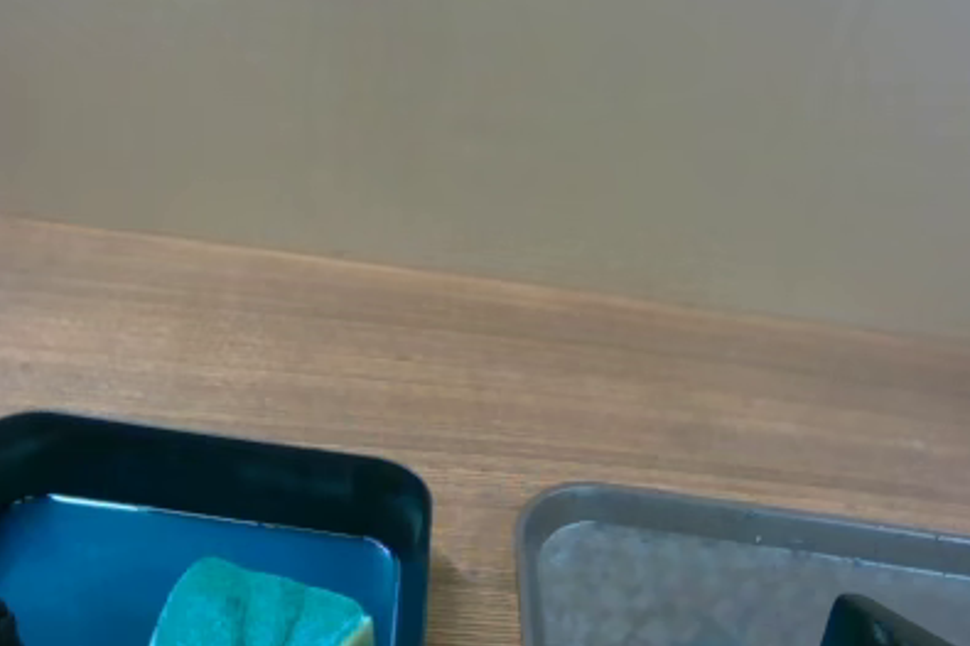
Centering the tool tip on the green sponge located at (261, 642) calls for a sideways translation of 53 mm left.
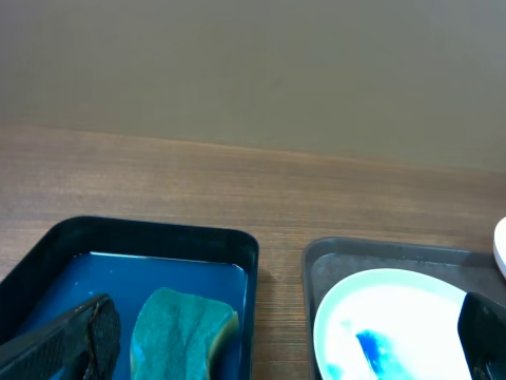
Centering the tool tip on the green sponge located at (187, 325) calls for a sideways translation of 74 mm left.
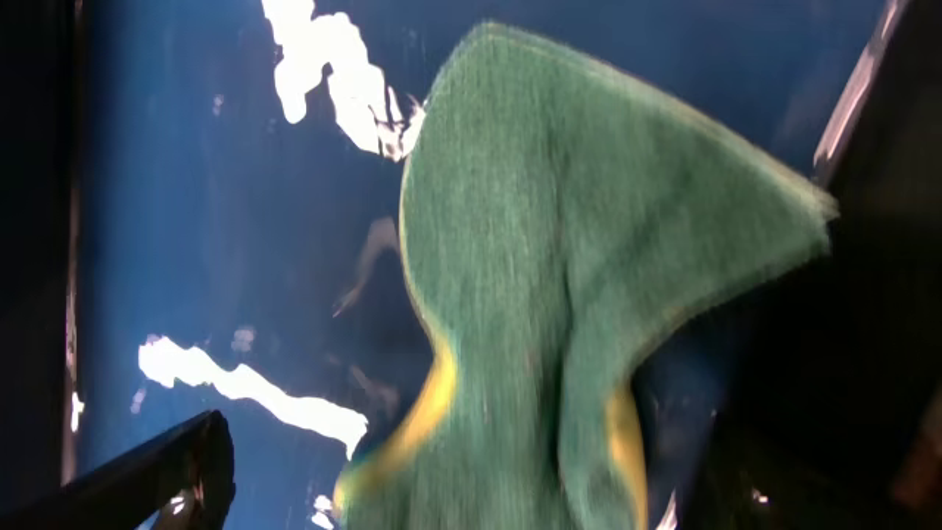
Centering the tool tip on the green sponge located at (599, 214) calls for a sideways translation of 27 mm right.
